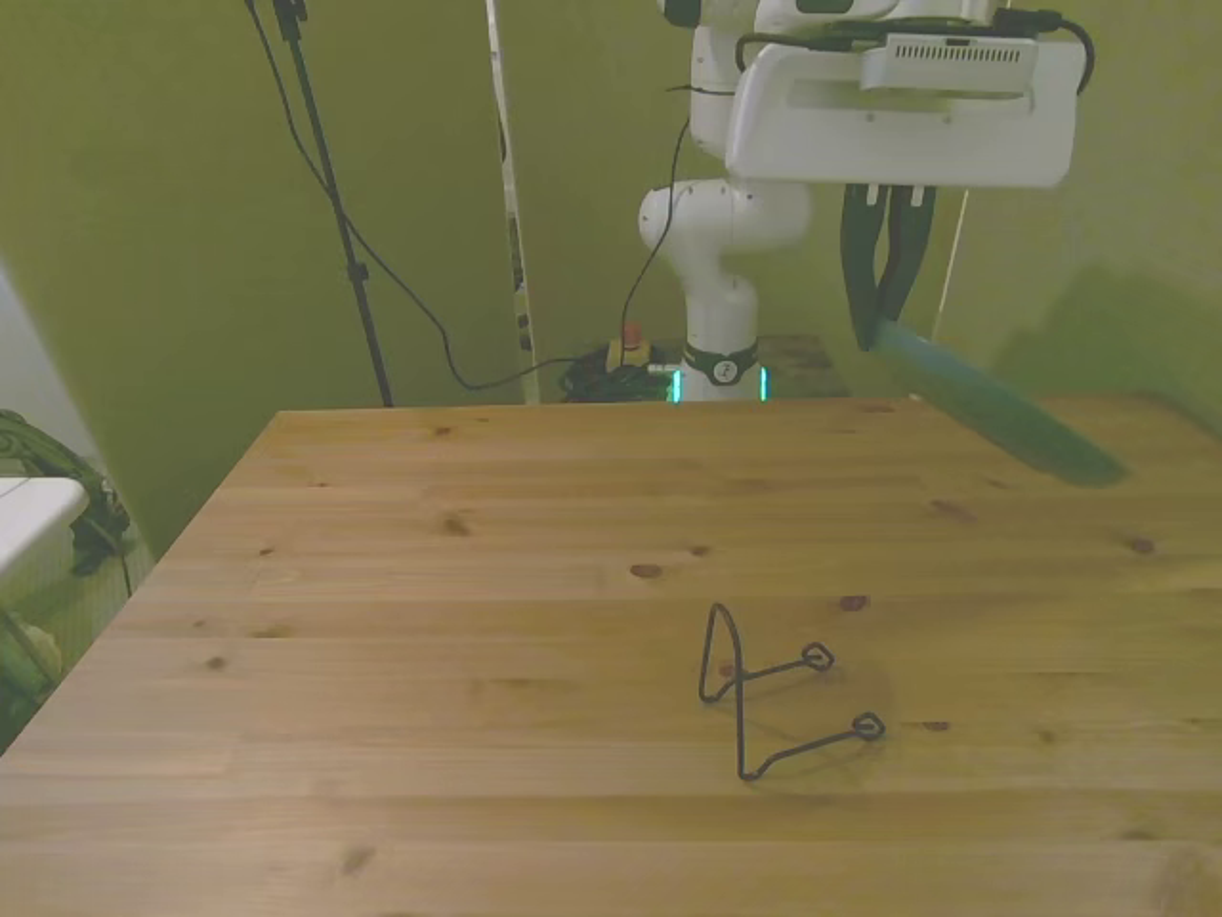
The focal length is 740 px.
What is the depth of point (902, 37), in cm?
40.1
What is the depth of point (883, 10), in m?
0.389
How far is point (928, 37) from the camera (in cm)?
40.0
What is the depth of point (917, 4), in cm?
38.5
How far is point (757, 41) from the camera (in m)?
0.442
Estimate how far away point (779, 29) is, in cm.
40.5
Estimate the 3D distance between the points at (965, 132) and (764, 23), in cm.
13.0
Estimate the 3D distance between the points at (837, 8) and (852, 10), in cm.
0.8
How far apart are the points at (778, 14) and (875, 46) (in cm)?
6.1
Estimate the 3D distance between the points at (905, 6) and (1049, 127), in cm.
11.3
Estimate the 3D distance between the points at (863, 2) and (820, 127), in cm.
6.2
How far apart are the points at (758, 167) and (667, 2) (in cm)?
50.4
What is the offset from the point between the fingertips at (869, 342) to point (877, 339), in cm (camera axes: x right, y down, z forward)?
0.2, -0.1, -0.9
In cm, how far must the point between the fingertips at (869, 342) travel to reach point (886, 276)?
4.4
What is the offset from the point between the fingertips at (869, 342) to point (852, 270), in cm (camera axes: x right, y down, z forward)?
-1.6, -4.3, -1.6
